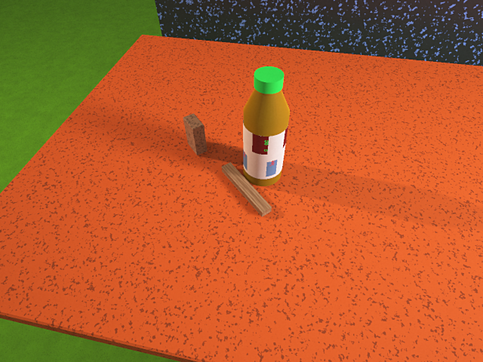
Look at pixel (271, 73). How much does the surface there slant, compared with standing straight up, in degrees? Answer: approximately 90 deg
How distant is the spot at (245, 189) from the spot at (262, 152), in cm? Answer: approximately 5.8 centimeters
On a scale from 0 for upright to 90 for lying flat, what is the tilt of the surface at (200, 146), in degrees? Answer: approximately 0 deg
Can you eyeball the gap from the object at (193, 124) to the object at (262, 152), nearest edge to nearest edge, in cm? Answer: approximately 6.2 centimeters
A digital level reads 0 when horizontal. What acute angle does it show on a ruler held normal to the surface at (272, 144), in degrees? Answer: approximately 0 deg
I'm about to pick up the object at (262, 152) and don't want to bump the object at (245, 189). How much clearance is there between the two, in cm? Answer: approximately 0.5 centimeters
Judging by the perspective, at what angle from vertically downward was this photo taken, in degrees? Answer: approximately 40 deg
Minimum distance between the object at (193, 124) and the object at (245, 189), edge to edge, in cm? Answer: approximately 4.5 centimeters
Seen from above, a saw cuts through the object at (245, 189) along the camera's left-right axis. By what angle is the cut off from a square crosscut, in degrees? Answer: approximately 34 deg
